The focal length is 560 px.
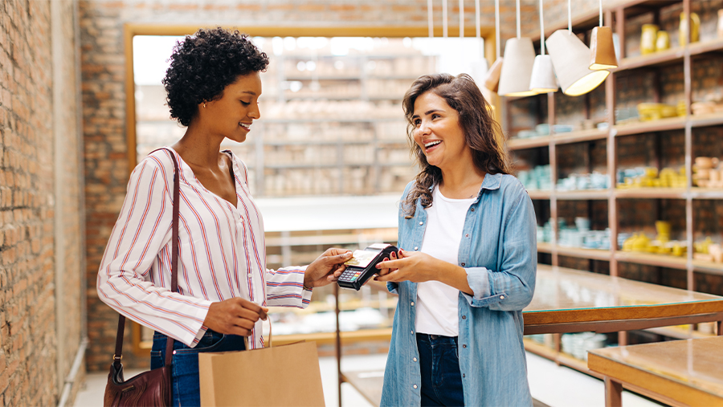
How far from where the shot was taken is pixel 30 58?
288 cm

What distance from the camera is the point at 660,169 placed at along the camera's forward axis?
185 inches

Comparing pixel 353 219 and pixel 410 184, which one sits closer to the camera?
pixel 410 184

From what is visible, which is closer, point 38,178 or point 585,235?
point 38,178

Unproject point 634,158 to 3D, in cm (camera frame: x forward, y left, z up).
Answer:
(498, -243, 40)

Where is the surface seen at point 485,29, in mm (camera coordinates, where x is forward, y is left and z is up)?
(5762, -1278, 1795)

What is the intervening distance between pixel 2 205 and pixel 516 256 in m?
1.85

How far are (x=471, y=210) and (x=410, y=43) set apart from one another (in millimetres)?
4699

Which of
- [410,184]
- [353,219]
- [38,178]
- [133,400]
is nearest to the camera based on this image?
[133,400]

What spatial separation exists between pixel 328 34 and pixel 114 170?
244 cm

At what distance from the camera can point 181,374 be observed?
1358mm

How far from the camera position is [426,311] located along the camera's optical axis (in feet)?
5.47

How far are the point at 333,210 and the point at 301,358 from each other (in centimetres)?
452

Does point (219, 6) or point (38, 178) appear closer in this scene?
point (38, 178)

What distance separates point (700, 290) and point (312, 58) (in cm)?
418

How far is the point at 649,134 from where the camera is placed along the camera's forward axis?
4.77 metres

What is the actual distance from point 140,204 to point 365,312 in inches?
185

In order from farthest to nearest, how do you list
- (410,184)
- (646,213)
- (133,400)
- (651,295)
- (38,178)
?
1. (646,213)
2. (38,178)
3. (651,295)
4. (410,184)
5. (133,400)

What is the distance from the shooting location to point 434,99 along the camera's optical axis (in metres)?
1.71

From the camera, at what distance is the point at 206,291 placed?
1.38 m

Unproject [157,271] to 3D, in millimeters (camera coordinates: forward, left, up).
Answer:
(1379, 502, -168)

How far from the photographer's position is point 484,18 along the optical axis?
578 cm

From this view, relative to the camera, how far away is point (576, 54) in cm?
270
